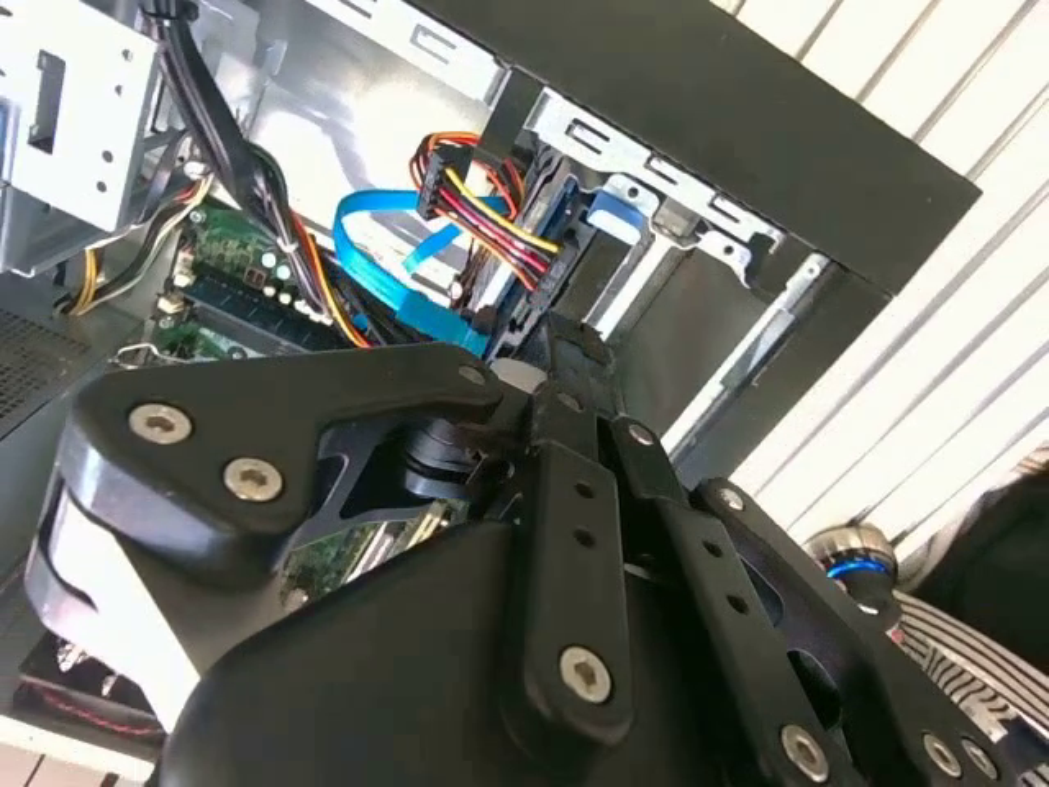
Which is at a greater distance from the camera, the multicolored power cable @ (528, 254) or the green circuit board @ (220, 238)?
the green circuit board
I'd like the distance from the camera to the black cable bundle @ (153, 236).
13.8 in
